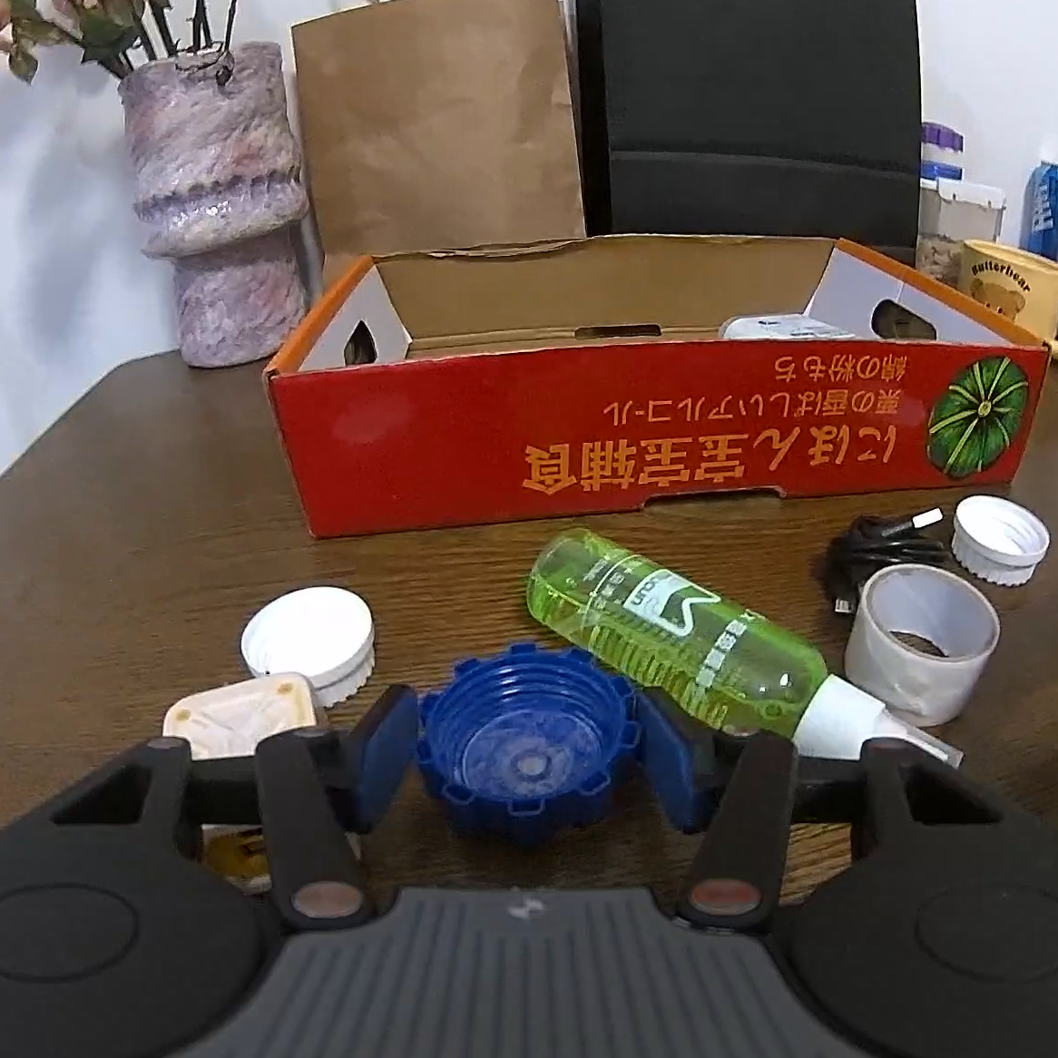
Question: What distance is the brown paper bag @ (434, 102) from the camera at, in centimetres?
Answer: approximately 42.2 centimetres

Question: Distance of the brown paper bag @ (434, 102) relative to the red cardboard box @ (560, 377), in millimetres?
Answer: approximately 337 millimetres

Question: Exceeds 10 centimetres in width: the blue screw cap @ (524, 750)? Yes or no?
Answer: no

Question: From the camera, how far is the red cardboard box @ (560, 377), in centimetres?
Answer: approximately 23.0 centimetres

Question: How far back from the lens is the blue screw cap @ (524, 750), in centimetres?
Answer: approximately 15.3 centimetres

